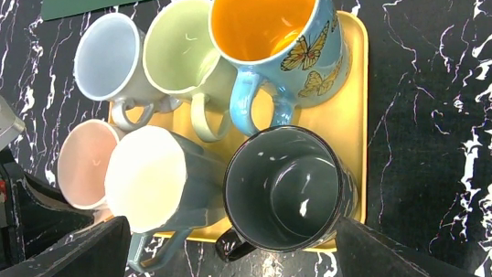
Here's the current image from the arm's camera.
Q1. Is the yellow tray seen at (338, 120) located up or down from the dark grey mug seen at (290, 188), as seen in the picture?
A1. up

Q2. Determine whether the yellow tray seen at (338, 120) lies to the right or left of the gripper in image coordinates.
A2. right

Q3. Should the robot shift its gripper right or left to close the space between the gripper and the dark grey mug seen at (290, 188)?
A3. right

